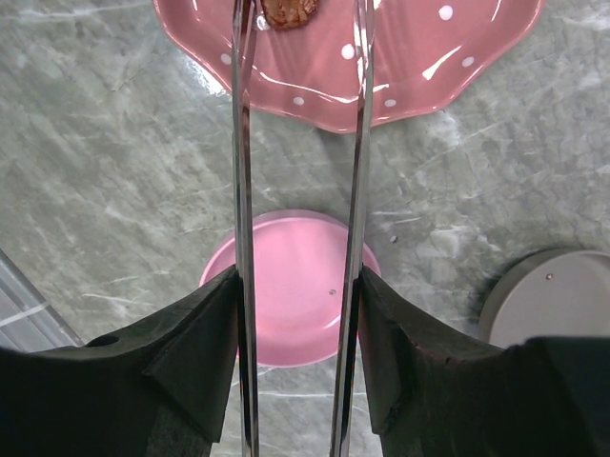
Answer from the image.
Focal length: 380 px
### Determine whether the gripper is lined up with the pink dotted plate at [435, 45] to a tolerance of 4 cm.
No.

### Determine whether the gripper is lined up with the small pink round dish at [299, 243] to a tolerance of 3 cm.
No.

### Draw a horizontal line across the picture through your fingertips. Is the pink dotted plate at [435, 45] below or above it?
Above.

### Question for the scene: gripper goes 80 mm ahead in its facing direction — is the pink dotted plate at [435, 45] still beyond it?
Yes.

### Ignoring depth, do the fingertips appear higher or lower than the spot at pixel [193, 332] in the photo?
Higher.

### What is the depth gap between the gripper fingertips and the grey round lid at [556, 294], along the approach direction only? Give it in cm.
4.5 cm.

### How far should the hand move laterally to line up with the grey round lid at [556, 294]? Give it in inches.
Right 6.7 in.

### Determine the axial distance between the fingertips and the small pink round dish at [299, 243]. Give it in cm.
6.1 cm.

